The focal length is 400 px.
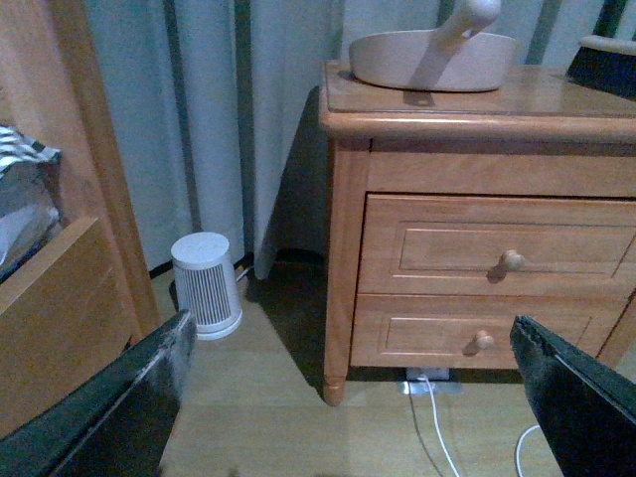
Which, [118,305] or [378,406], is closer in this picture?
[118,305]

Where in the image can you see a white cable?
(436, 424)

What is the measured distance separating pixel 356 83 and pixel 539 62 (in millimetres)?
404

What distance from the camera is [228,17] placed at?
0.670m

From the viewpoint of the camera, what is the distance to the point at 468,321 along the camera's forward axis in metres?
0.536

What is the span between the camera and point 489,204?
1.462ft

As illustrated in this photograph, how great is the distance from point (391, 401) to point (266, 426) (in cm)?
21.6

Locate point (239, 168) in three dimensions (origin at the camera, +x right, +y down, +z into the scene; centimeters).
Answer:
(-16.4, -15.8, 83.5)

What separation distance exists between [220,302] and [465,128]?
57.4 centimetres

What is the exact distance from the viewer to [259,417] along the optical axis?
2.183ft

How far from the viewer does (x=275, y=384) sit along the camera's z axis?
28.38 inches

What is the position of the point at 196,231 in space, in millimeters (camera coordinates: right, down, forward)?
(-277, -29, 902)

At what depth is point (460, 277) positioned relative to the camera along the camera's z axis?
0.502 metres

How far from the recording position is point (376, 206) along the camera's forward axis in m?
0.452

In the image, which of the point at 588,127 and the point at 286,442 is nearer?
the point at 588,127

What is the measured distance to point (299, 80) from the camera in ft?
2.444

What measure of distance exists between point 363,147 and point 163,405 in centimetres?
36.5

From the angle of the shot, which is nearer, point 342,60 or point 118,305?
point 118,305
